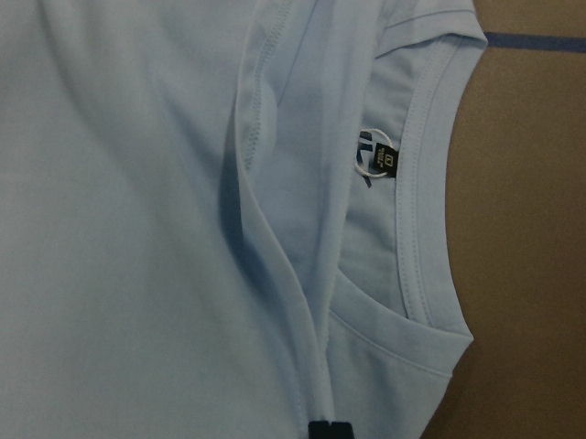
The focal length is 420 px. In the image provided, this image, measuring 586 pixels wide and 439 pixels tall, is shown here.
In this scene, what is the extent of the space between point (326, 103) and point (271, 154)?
42 millimetres

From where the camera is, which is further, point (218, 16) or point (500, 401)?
point (218, 16)

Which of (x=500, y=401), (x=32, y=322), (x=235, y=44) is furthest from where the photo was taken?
(x=235, y=44)

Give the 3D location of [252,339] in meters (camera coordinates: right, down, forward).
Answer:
(-0.019, 0.056, 0.194)

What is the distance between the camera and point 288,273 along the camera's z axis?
0.194 meters

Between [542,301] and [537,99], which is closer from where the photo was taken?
[542,301]

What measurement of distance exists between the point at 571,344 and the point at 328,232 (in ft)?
0.390

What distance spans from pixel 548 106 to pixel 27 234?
0.283m

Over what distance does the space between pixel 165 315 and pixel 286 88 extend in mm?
138

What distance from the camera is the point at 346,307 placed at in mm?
200

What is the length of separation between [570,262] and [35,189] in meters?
0.277

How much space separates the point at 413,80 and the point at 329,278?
0.395ft

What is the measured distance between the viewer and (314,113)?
23.1 centimetres

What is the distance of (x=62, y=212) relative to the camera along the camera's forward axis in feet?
0.748

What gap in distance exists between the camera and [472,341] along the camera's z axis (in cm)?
19.1

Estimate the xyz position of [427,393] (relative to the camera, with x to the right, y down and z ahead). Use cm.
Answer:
(5.8, 7.7, 18.6)

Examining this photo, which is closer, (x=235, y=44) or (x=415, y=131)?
(x=415, y=131)

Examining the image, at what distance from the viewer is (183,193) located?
0.737 ft

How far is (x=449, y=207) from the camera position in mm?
211

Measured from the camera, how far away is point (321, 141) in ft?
0.741

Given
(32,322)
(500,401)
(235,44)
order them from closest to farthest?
1. (500,401)
2. (32,322)
3. (235,44)

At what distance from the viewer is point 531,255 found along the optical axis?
0.655 feet

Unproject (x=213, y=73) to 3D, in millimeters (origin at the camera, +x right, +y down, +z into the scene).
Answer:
(-47, -84, 246)
